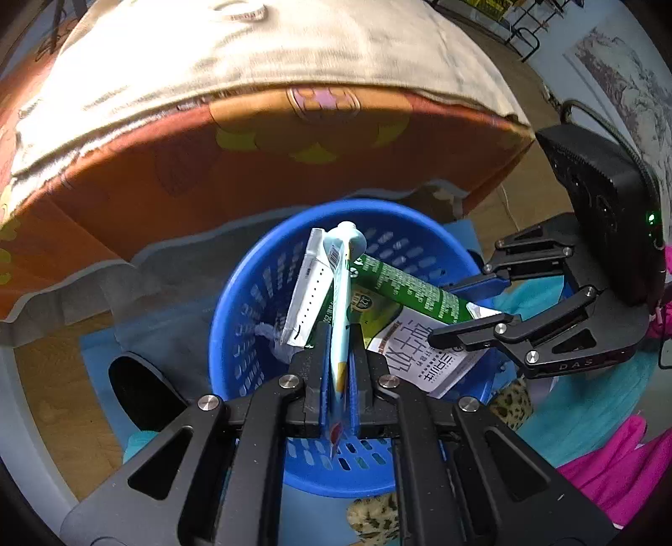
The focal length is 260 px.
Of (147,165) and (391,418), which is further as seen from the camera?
(147,165)

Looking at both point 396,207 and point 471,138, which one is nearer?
point 396,207

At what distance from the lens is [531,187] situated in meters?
0.747

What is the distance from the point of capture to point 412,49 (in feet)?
0.668

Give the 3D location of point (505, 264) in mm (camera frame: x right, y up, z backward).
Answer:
(116, 1, -152)

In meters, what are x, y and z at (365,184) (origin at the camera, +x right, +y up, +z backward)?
(0.037, 0.106, -0.326)

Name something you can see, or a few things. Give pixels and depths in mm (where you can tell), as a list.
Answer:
- light blue fruit-print pouch (341, 294)
- blue mat (100, 357)
- orange patterned cloth (293, 167): 233 mm
- white cap (243, 13)
- beige cover (251, 63): 142 mm
- blue slotted trash basket (235, 318): 175 mm

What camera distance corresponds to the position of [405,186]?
1.221 feet

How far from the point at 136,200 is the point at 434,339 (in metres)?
0.251

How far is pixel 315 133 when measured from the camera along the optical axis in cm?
18.8

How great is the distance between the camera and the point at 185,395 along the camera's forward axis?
0.342 metres

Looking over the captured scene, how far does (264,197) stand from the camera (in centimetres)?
26.8

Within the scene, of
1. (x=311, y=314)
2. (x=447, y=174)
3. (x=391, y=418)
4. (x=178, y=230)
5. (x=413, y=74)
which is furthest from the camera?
(x=447, y=174)

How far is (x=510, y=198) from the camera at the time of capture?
0.672 m

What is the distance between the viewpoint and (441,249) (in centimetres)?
23.1

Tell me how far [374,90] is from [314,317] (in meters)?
0.181

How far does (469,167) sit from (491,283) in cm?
28.1

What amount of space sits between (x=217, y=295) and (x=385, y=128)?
344mm
